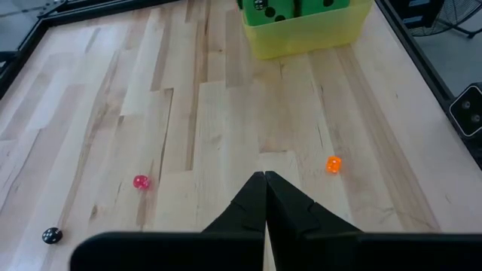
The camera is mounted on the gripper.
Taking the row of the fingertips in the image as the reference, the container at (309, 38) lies above it.
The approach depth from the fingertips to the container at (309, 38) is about 29.4 cm.
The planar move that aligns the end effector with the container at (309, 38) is 8.7 cm to the right and 7.2 cm up.
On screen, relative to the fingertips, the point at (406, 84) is higher.
